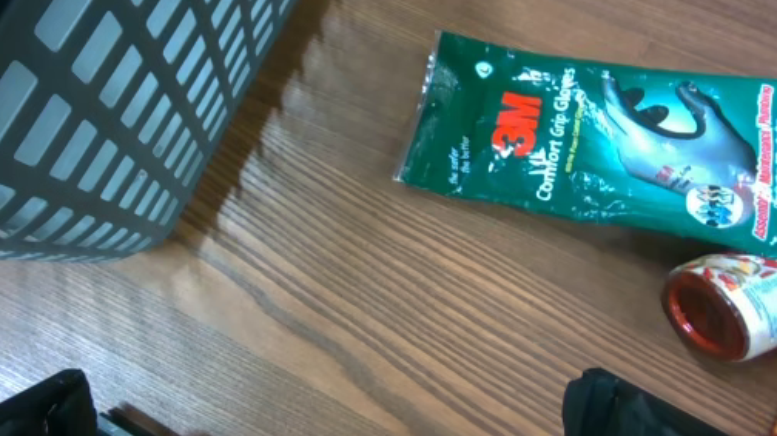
The separation between the fingertips and the green packet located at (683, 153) measures 35 cm.
The left/right displacement of the grey slatted basket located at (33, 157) relative to the tool tip is 11 cm to the left.
The small jar located at (745, 302) appears at a camera distance of 30 cm.
The approach-axis offset between the TCP and the grey slatted basket is 10 cm.
